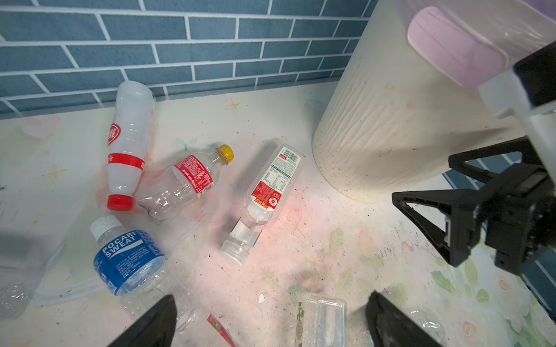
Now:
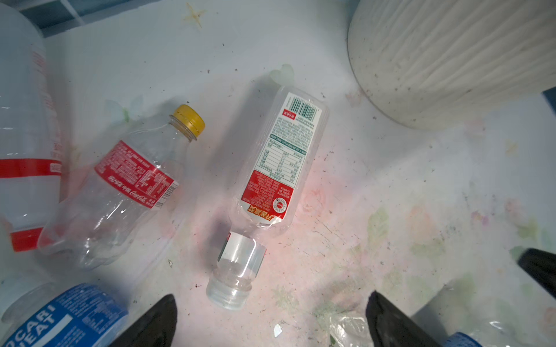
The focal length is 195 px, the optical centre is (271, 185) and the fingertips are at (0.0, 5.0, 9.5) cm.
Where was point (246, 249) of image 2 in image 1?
[247, 234]
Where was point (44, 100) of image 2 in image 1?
[149, 130]
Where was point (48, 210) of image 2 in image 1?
[132, 187]
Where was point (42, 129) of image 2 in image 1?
[144, 143]
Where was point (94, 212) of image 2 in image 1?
[167, 188]
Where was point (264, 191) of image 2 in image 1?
[264, 192]
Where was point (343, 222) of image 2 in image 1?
[313, 232]
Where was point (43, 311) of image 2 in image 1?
[130, 233]
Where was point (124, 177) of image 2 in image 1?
[190, 171]
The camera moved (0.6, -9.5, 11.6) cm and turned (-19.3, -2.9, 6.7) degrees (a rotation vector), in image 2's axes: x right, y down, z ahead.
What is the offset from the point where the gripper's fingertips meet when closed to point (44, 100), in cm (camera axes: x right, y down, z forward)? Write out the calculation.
Match in image 1: (149, 130)
Lens distortion: small
Corrected for the turn = (149, 130) rotated by (19.3, 2.9, -6.7) degrees = (135, 69)
Shift in x = 135 - 44 = 91 px
Pixels from centre = 135 - 271 = -136 px
Depth = (focal length · move right - pixels from centre · move ahead) / shift = (195 · 0.6 - (-136) · 11.6) / 91 = (117 - (-1577.6)) / 91 = 1694.6 / 91 = 18.6 cm
Right of the camera ≈ -21.7 cm
Down from the camera ≈ -7.8 cm
Offset = (right, down, depth) - fingertips = (-21.7, -7.8, 18.6) - (0.0, 5.0, 9.5) = (-21.7, -12.8, 9.1) cm
Between the fingers? no
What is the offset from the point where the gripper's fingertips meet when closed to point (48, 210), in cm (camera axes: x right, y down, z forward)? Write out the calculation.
Match in image 1: (132, 187)
Lens distortion: small
Corrected for the turn = (132, 187) rotated by (19.3, 2.9, -6.7) degrees = (139, 137)
Shift in x = 139 - 48 = 91 px
Pixels from centre = 139 - 271 = -132 px
Depth = (focal length · move right - pixels from centre · move ahead) / shift = (195 · 0.6 - (-132) · 11.6) / 91 = (117 - (-1531.2)) / 91 = 1648.2 / 91 = 18.1 cm
Right of the camera ≈ -20.8 cm
Down from the camera ≈ 2.1 cm
Offset = (right, down, depth) - fingertips = (-20.8, 2.1, 18.1) - (0.0, 5.0, 9.5) = (-20.8, -2.9, 8.6) cm
Between the fingers? no
